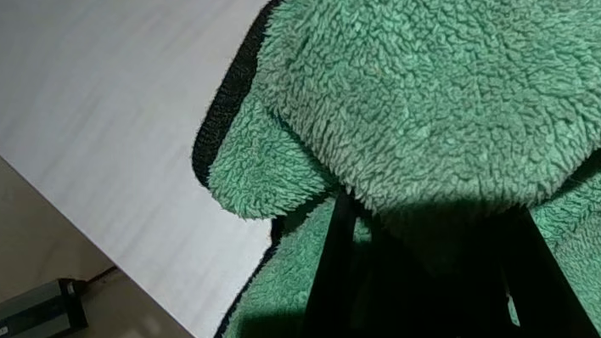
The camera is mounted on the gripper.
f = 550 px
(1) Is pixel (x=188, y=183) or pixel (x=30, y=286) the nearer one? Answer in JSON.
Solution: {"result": "pixel (x=188, y=183)"}
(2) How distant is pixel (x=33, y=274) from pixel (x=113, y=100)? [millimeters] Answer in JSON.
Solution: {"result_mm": 1084}
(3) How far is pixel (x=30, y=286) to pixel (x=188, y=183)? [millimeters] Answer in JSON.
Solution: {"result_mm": 1118}
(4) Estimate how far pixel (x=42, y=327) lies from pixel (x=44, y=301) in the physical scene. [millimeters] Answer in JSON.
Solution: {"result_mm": 51}
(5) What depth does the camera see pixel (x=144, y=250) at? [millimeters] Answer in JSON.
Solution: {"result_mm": 297}
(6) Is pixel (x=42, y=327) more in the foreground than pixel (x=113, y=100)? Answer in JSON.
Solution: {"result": false}
